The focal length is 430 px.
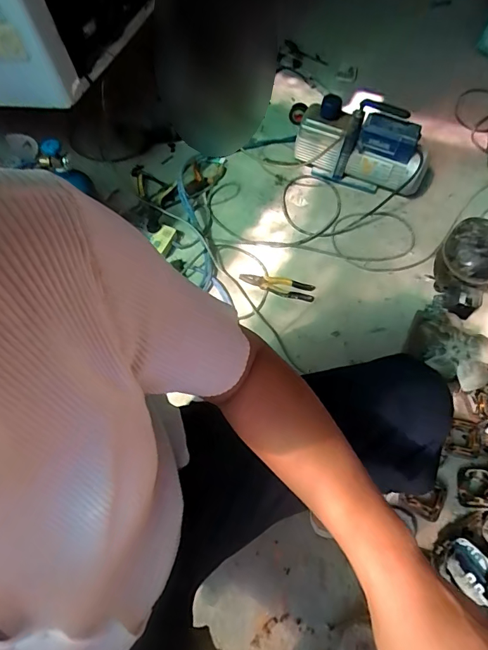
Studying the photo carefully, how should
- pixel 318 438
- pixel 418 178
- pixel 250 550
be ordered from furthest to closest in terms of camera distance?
1. pixel 418 178
2. pixel 250 550
3. pixel 318 438

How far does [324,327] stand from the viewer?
1.114 metres

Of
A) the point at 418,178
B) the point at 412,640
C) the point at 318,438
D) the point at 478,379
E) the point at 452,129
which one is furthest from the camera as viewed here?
the point at 452,129

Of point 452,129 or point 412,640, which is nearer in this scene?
point 412,640

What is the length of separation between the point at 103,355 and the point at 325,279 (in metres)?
0.978

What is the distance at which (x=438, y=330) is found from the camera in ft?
3.552

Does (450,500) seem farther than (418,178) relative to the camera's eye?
No

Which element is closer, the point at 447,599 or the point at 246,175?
the point at 447,599

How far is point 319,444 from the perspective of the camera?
333 millimetres

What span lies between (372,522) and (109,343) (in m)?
0.218

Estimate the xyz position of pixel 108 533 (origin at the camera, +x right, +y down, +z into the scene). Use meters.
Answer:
(-0.089, 0.138, 0.283)

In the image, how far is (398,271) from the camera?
1186mm

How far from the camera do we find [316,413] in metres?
0.352

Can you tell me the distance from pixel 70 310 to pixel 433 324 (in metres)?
1.043

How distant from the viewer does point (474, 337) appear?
1011mm

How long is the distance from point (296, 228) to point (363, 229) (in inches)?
7.54

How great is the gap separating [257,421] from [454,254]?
866 mm

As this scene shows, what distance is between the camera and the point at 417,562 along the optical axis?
28.6 cm

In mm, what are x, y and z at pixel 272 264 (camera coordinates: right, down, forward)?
(79, -165, 1174)

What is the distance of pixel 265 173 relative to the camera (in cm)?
127.3

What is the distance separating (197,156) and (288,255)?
1.387 feet

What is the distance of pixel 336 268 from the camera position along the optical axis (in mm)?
1164

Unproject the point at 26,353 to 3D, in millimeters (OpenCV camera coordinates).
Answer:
(-103, 14, 204)
